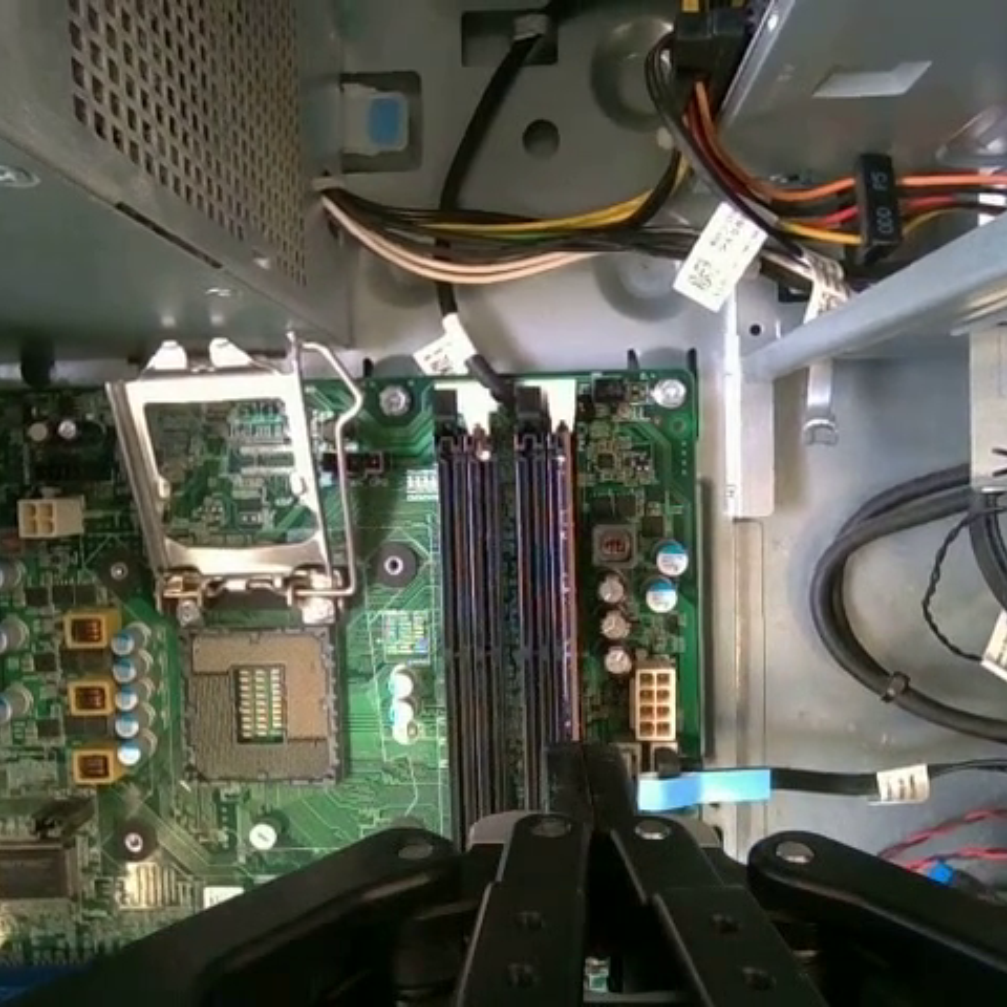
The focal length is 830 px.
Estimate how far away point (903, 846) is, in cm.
23.7
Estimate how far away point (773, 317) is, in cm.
22.0
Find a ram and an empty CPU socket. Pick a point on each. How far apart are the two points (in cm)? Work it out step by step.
Ram: at (544, 609), depth ~ 21.6 cm
Empty CPU socket: at (254, 695), depth ~ 22.4 cm
Difference in the image plane ~ 8.2 cm
Depth difference = 22.4 - 21.6 = 0.8 cm
Straight-line distance = sqrt(difference in the image plane**2 + depth difference**2) = sqrt(8.2**2 + 0.8**2) = 8.2 cm
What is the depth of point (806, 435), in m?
0.191
